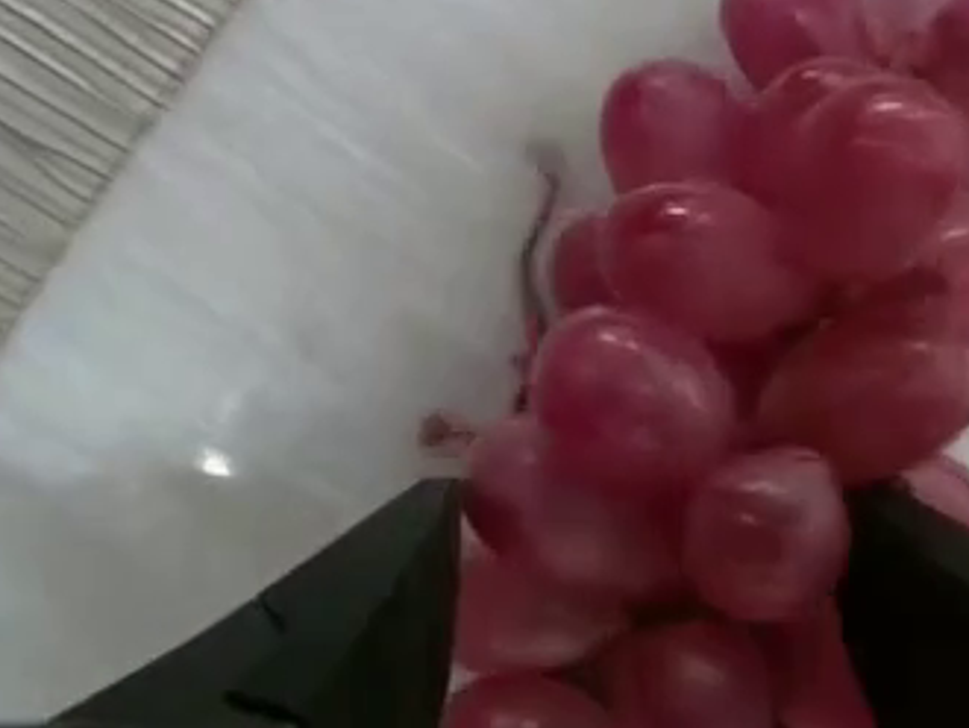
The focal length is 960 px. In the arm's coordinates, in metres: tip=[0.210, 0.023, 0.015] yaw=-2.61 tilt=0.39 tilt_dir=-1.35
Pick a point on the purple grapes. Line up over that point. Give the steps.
Purple grapes: pixel (776, 318)
Spot straight below the gripper: (668, 525)
Error right in the image ≈ 0.010 m
Error up in the image ≈ 0.023 m
Image right, in the arm's axes = (cos(yaw), sin(yaw)) = (cos(-2.61), sin(-2.61)) = (-0.862, -0.507)
Image up, in the arm's axes = (-sin(yaw), cos(yaw)) = (0.507, -0.862)
Move = error right × image right + error up × image up = 0.010 × (-0.862, -0.507) + 0.023 × (0.507, -0.862) = (0.003, -0.025) m
Target = tip + move = (0.210, 0.023) + (0.003, -0.025) = (0.213, -0.002) m
Length of the move = √(0.003² + (-0.025)²) = 0.025 m
Already lined up (within 0.02 m)? 0.025 ≥ 0.02, so no
